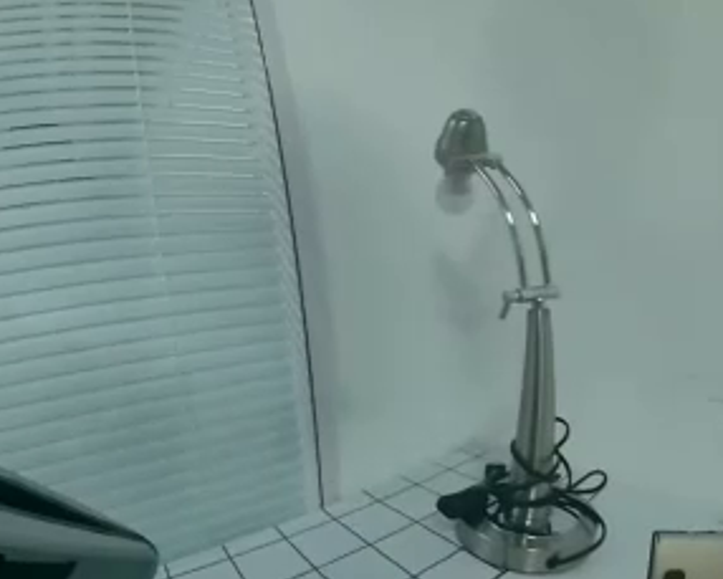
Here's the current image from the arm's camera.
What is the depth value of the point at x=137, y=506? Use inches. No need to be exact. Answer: 12 inches
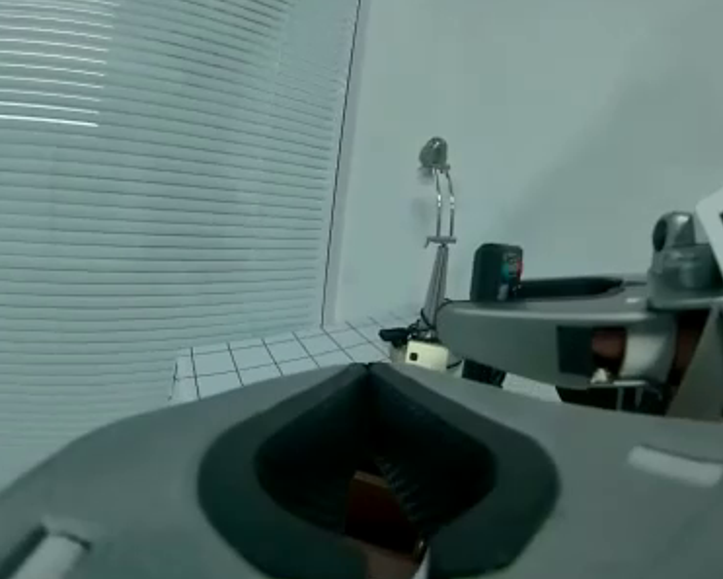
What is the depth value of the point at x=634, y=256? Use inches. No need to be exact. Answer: 16 inches
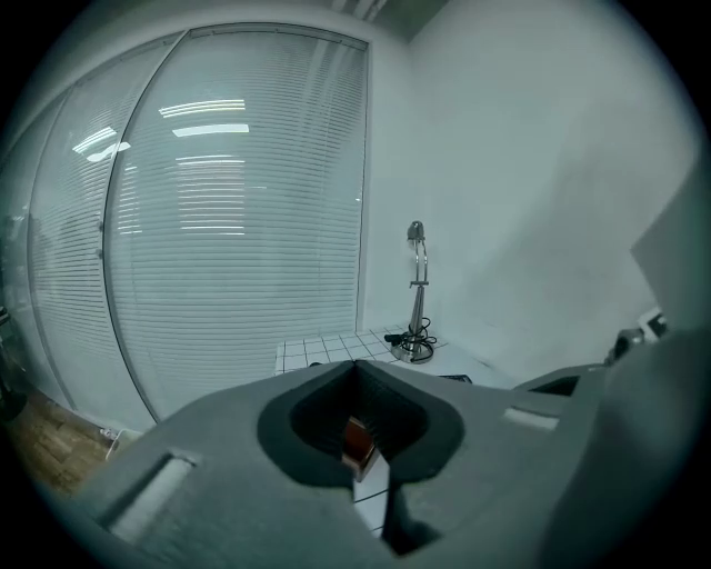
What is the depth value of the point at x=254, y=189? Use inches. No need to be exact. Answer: 19 inches
